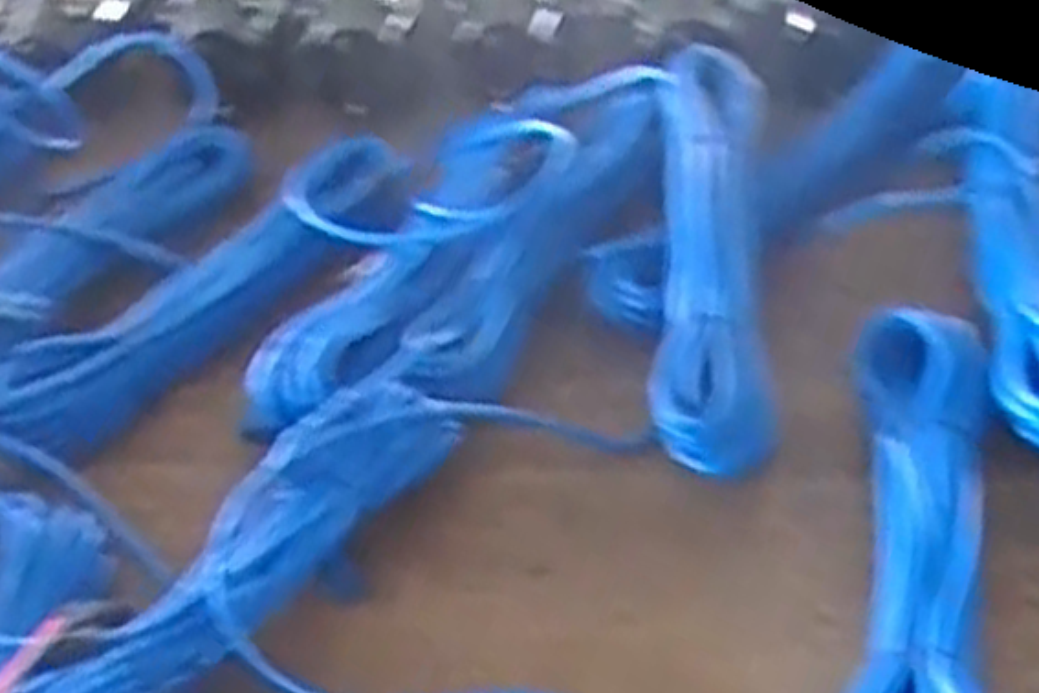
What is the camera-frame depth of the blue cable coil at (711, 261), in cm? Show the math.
Edge pixels: (714, 49), (711, 475)
Physical size across the view ≈ 28.2 cm
Size in the image = √((714 - 711)² + (475 - 49)²) = 426 px
Focal length ≈ 1350 px
Depth = focal length · physical size / size in the image = 1350 · 28.2 / 426 = 89.4 cm
